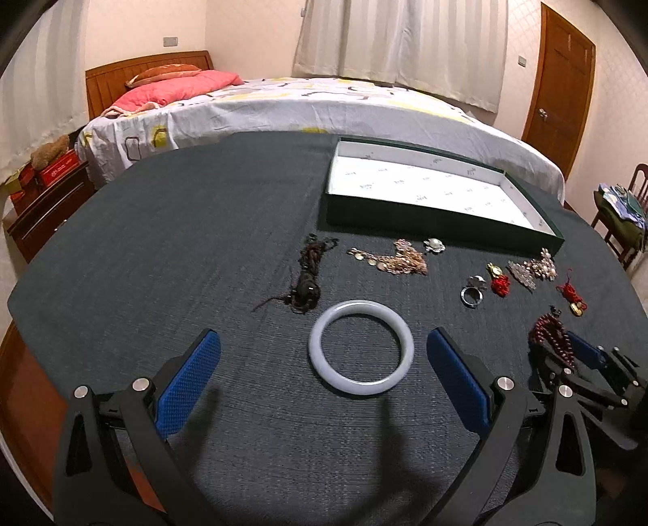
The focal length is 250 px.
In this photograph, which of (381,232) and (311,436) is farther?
(381,232)

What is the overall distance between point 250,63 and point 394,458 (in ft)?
7.900

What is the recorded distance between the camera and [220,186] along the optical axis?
1.019 ft

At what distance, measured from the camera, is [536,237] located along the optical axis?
0.734ft

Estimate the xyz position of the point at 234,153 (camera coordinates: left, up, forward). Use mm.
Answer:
(163, 195, 405)

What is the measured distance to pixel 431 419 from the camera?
0.396ft

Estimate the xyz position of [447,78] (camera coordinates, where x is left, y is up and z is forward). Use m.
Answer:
(-0.930, 1.381, 1.339)

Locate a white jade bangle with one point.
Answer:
(361, 347)

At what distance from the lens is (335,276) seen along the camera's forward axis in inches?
8.05

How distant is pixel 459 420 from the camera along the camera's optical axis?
118 mm

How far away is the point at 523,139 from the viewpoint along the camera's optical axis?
1.529 m

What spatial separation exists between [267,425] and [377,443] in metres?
0.063

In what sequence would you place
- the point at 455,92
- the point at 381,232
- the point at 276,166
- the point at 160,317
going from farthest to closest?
1. the point at 455,92
2. the point at 276,166
3. the point at 381,232
4. the point at 160,317

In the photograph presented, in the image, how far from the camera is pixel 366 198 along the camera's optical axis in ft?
0.744

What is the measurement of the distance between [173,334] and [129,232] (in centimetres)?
17.5

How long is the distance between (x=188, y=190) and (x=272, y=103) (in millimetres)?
449

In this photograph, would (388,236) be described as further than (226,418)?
Yes

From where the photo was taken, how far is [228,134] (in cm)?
63.3
